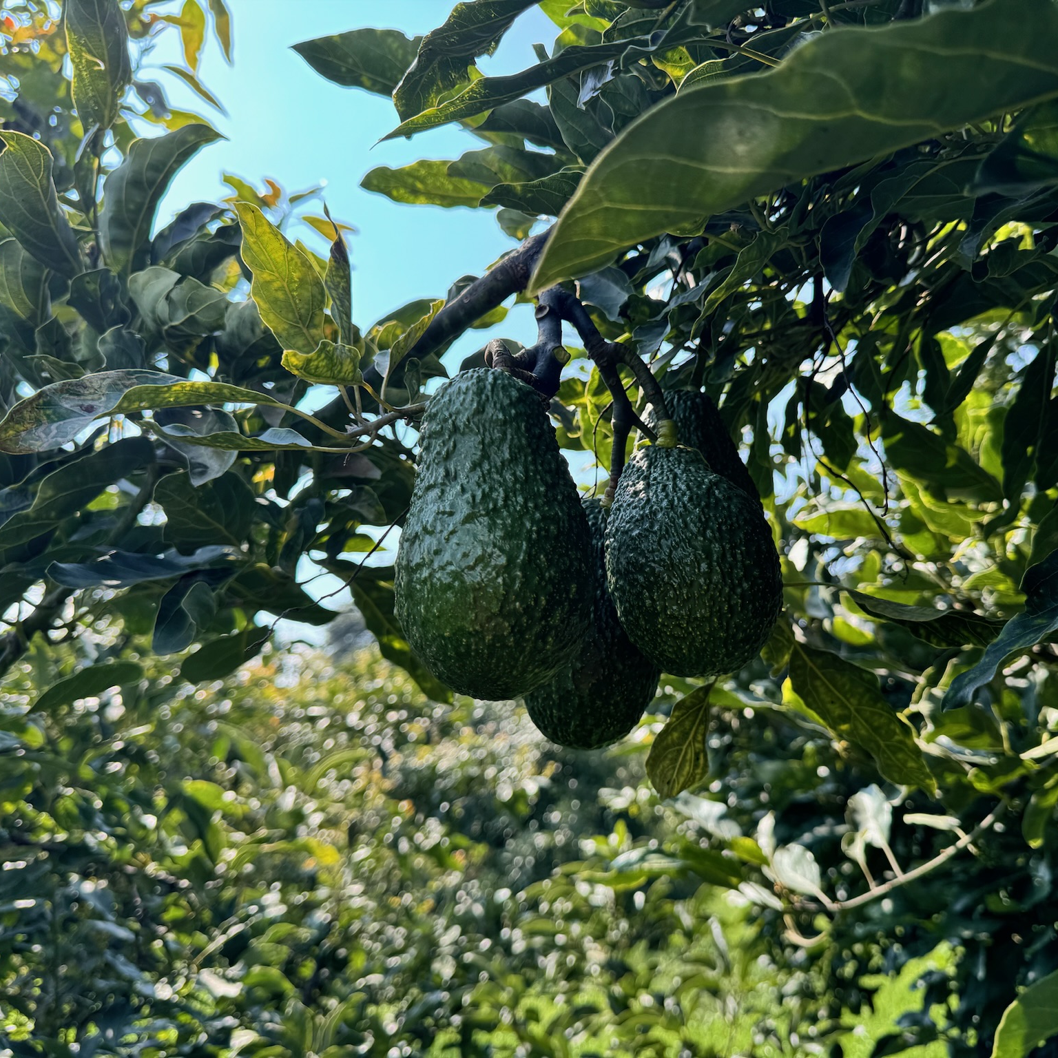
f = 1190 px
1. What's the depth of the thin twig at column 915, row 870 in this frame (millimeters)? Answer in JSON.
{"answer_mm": 653}
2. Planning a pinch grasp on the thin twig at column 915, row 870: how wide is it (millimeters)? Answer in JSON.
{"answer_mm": 6}
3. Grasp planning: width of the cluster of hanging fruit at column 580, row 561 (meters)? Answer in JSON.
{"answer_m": 0.121}
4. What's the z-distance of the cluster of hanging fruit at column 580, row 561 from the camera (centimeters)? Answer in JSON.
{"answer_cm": 40.3}
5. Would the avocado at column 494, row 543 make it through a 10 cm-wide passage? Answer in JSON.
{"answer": true}
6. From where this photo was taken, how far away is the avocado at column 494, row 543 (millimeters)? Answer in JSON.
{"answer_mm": 385}
